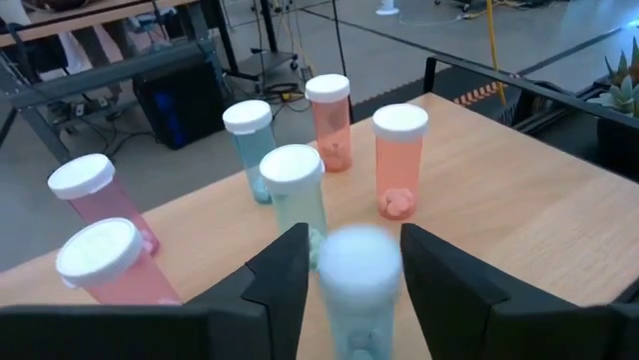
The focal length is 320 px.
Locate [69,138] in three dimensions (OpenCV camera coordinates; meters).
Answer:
(-1.921, -0.340, 2.432)

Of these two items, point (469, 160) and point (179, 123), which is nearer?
point (469, 160)

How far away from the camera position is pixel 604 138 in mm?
407

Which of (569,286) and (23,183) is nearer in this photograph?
(569,286)

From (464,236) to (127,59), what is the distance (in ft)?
8.024

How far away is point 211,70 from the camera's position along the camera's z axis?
81.32 inches

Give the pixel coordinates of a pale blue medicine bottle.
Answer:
(359, 291)

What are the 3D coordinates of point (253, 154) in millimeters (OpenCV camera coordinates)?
(-40, -17, 187)

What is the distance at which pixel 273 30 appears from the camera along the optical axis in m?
2.840

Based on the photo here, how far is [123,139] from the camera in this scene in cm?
235.6

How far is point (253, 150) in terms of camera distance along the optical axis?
0.607 feet

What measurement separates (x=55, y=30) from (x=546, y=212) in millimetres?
2326

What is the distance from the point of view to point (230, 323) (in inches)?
1.73

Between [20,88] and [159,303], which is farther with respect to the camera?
[20,88]

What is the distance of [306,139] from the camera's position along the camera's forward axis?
81.20 inches

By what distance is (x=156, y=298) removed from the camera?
13.3 cm

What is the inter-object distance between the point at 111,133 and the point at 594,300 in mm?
2892

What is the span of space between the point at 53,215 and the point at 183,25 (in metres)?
1.494
